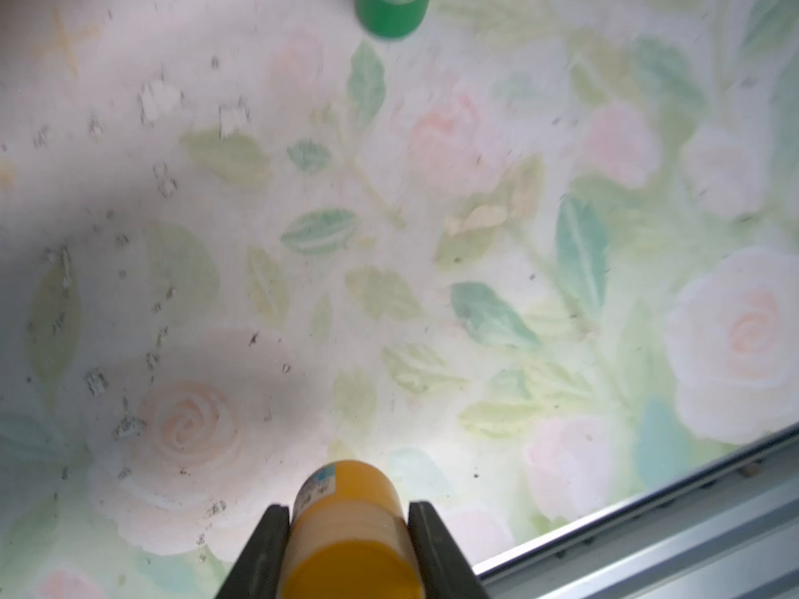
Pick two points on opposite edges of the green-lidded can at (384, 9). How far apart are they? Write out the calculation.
Real size ≈ 3.0 cm
Edges: (355, 9), (426, 9)
Size in the image = 426 - 355 = 71 px
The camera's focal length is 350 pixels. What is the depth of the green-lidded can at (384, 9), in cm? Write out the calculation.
Depth = focal length × real size / size in the image = 350 × 3.0 / 71 = 14.8 cm
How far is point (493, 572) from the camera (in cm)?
17.1
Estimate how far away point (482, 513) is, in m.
0.166
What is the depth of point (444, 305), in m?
0.163
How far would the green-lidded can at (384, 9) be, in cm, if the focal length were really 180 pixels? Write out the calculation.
Depth = focal length × real size / size in the image = 180 × 3.0 / 71 = 7.6 cm
